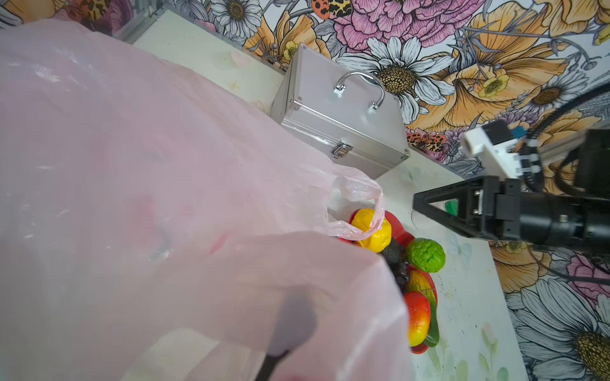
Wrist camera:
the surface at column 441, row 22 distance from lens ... 47.9 cm
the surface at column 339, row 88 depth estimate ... 38.8 cm
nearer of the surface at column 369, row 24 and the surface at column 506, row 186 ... The surface at column 506, row 186
